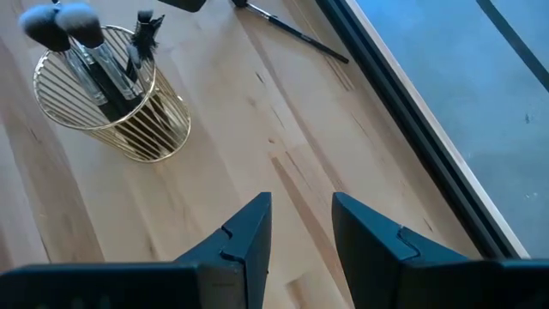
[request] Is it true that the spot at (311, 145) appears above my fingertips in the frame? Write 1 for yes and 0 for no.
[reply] 1
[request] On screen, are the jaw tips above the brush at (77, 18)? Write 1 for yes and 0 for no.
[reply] 0
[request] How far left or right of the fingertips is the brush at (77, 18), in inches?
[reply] 5.4 in left
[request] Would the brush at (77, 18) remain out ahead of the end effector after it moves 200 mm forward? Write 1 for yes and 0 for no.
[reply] 0
